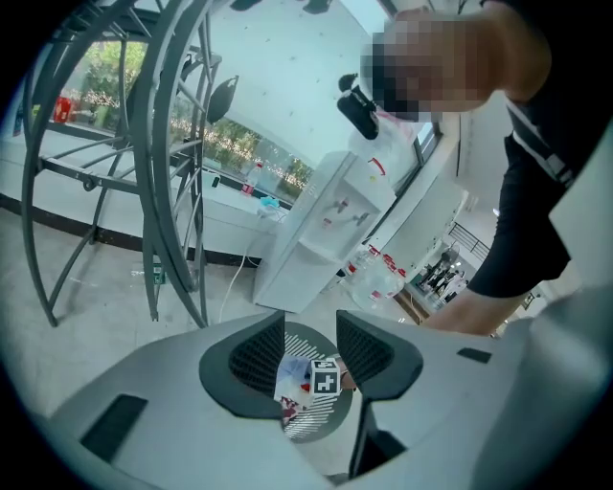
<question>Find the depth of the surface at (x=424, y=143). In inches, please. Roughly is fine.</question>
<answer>56 in</answer>
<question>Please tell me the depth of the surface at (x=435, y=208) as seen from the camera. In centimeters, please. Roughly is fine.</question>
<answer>146 cm</answer>
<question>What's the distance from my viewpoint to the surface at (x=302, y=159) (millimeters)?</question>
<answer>1002 mm</answer>
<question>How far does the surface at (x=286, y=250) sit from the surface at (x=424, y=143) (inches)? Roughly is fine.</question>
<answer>93 in</answer>
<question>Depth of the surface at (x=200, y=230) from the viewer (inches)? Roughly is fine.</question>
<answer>22 in</answer>
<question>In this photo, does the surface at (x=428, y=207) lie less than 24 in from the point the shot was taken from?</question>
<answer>No</answer>
